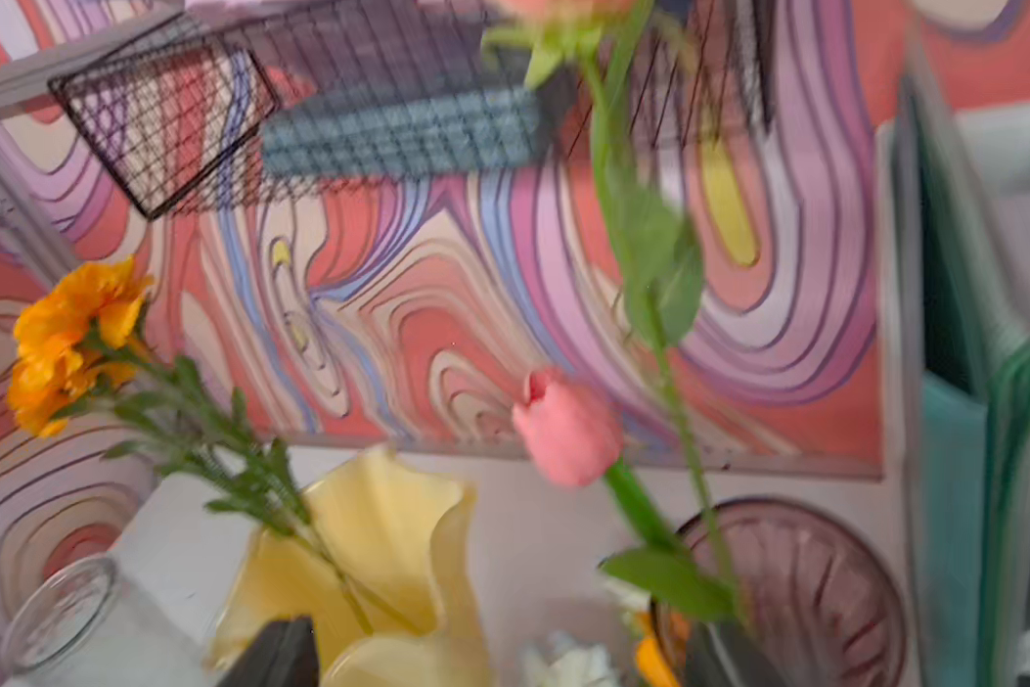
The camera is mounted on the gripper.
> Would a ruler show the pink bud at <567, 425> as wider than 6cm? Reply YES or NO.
NO
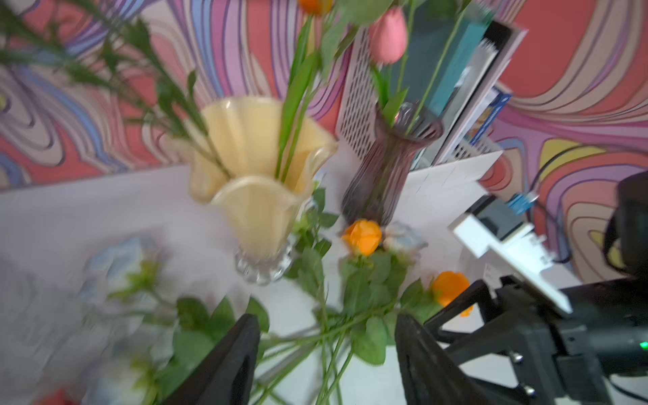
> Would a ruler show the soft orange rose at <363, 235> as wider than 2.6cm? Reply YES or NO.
YES
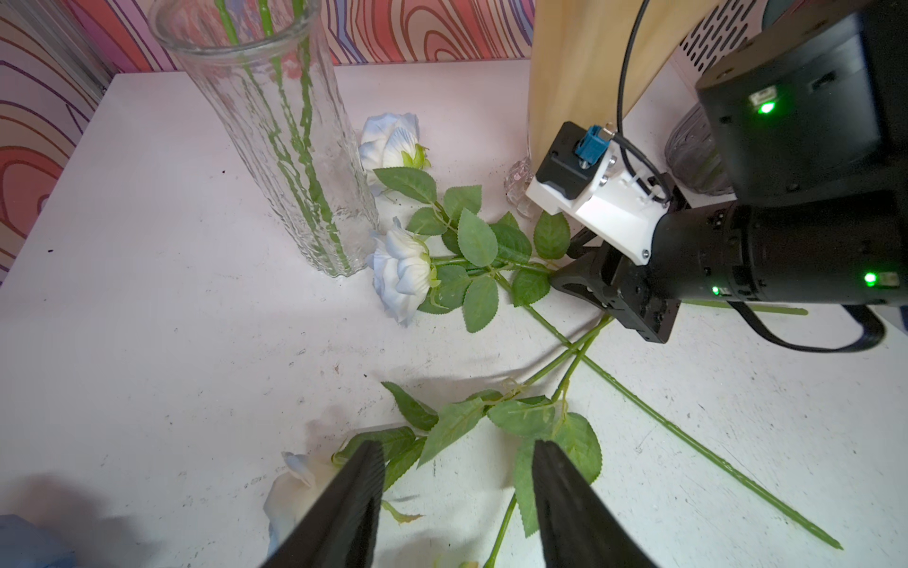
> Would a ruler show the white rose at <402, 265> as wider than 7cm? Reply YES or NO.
NO
